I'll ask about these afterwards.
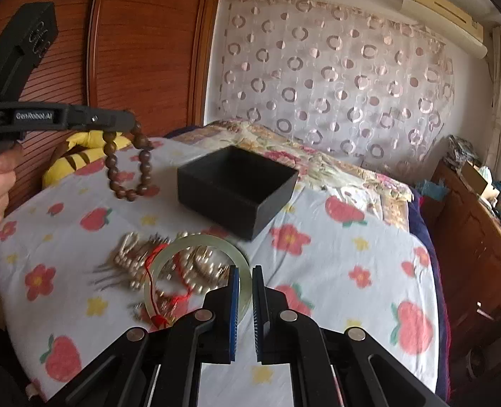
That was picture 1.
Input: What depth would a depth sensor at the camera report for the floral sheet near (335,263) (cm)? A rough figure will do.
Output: Approximately 26 cm.
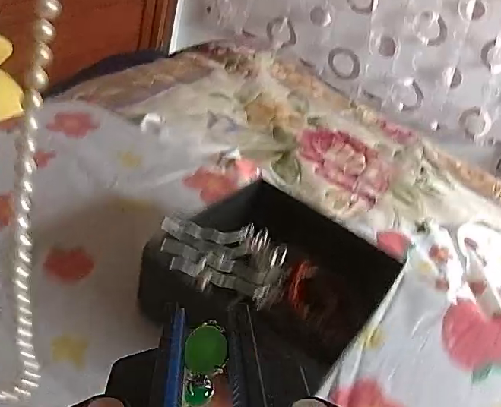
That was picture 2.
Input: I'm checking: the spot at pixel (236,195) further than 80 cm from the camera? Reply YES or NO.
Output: NO
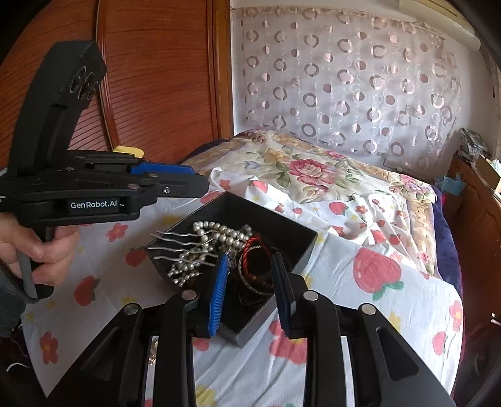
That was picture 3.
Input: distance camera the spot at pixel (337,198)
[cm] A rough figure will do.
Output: About 77 cm.
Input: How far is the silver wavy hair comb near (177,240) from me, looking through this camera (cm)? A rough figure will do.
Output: Estimated at 20 cm.
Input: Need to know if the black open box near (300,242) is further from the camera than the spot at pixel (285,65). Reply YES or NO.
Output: NO
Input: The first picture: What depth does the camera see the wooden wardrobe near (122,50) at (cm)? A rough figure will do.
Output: Looks like 66 cm.
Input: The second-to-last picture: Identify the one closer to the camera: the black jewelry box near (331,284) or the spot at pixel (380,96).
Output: The black jewelry box near (331,284) is nearer.
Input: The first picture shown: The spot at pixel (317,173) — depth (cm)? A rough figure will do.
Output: Roughly 111 cm from the viewpoint.
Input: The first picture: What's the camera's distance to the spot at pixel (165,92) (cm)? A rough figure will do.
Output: It's roughly 105 cm from the lens.
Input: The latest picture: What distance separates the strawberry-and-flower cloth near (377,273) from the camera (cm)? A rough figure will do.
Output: It's 20 cm away.
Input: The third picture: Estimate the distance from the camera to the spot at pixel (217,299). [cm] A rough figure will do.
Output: 8 cm.
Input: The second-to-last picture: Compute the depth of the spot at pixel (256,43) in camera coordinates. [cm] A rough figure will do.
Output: Approximately 221 cm.
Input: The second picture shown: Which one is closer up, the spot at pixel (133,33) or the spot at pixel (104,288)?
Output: The spot at pixel (104,288) is nearer the lens.
